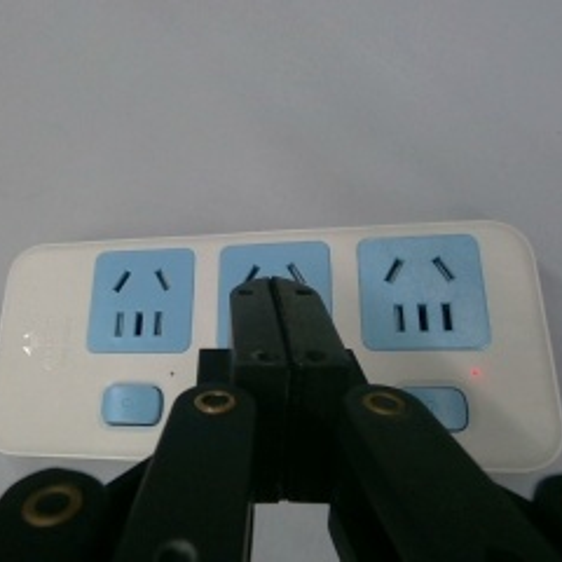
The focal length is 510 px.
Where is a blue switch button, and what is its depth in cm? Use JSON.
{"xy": [132, 401], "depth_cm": 15.1}
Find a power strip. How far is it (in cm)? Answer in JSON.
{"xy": [115, 305], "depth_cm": 16.3}
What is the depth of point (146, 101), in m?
0.224
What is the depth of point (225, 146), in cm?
20.8
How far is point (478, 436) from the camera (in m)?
0.131
